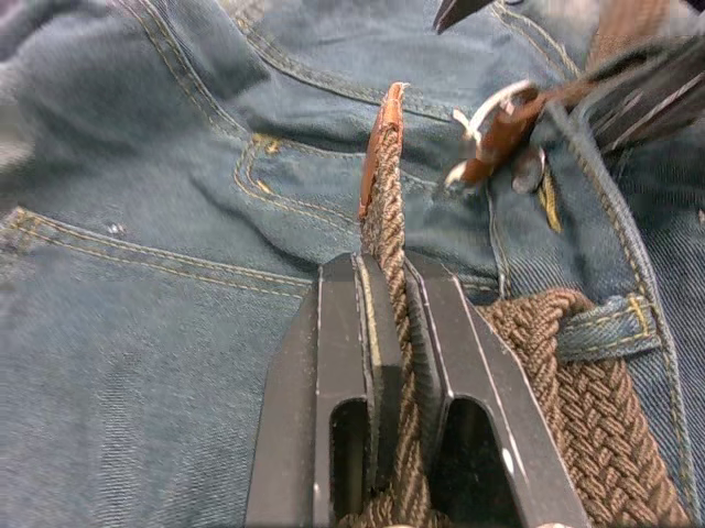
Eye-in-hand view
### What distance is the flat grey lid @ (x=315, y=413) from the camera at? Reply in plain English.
I can't tell, because I don't see any flat grey lid.

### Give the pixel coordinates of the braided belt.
(x=595, y=418)

